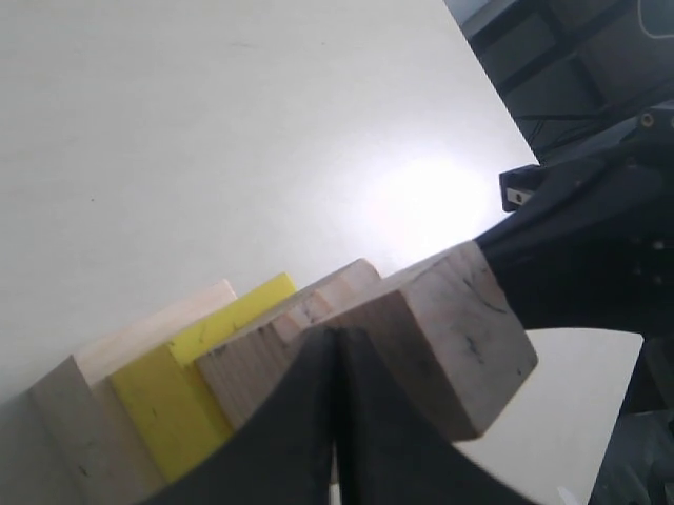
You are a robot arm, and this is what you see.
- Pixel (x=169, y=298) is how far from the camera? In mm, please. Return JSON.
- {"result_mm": 327}
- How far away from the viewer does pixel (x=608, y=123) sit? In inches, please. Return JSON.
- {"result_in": 91.9}
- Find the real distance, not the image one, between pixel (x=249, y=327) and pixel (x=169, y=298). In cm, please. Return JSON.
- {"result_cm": 18.2}
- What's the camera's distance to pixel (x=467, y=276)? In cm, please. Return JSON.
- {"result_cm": 13.0}
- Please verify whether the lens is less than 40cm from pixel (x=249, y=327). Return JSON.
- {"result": true}
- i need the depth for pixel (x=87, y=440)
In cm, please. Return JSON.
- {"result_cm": 22.4}
